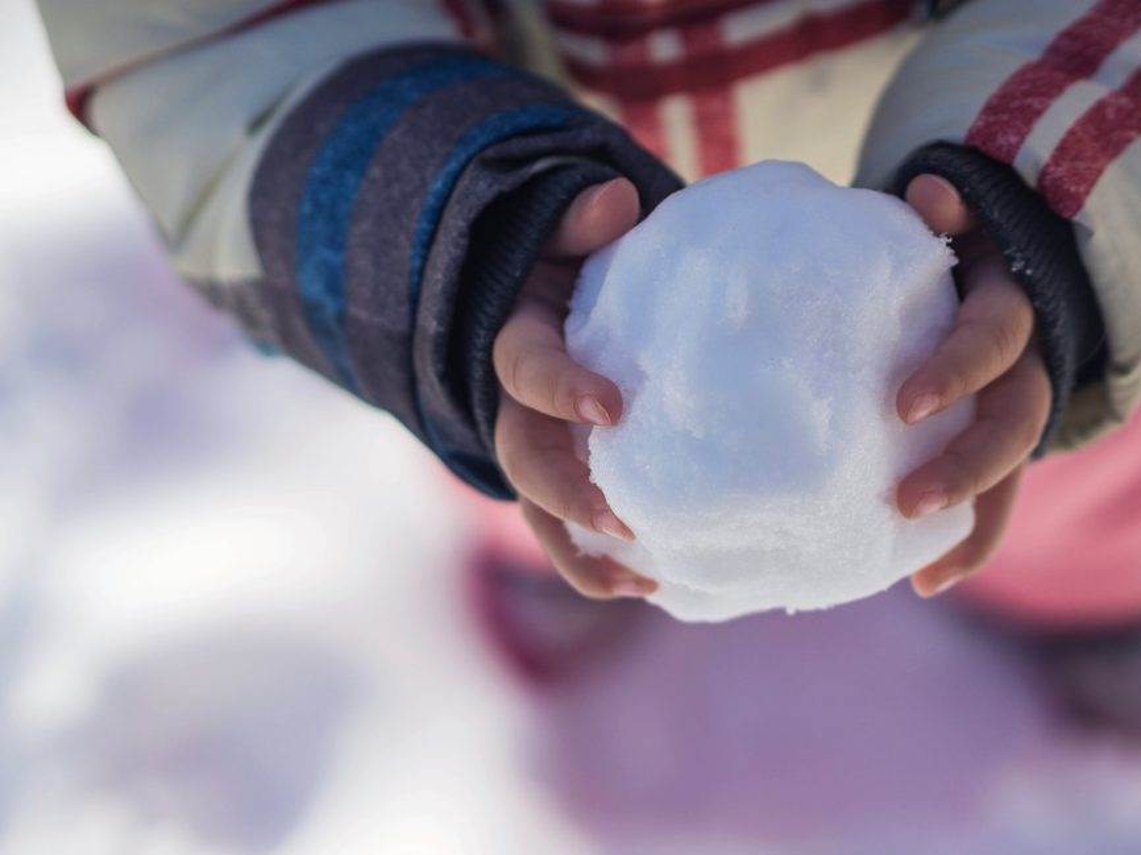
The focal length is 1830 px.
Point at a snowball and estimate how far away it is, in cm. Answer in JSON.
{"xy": [767, 393], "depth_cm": 41.1}
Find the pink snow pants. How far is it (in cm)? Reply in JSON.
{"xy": [1096, 521], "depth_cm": 67.8}
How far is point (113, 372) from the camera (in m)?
0.827
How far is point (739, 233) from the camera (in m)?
0.422
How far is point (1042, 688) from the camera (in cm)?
73.4
